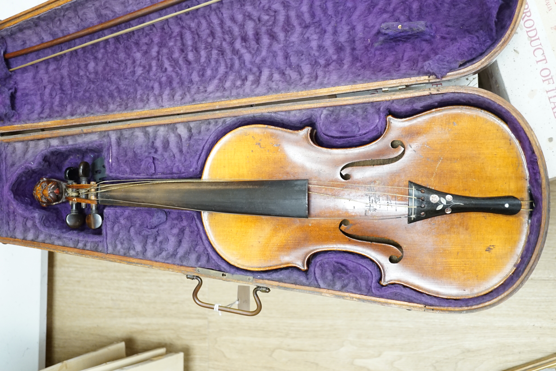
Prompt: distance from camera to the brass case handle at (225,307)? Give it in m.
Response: Maybe 0.538m.

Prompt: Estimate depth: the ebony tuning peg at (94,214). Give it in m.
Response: 0.595m from the camera.

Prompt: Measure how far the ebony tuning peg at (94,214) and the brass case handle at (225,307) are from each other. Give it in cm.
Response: 22.3cm

